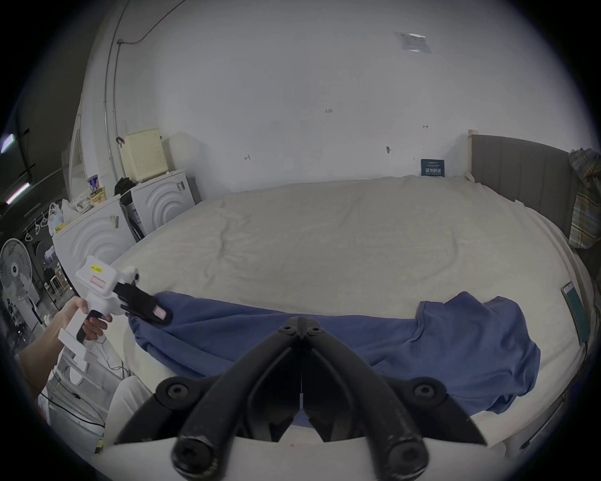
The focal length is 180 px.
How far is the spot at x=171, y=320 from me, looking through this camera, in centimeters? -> 23.8 cm
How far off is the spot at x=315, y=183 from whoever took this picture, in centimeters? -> 101.6 cm
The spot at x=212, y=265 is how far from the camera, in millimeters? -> 416 mm
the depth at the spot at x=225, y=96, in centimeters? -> 97.3 cm
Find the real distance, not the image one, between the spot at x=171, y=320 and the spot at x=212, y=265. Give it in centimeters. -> 19.4 cm
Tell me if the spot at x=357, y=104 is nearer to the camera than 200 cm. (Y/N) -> Y
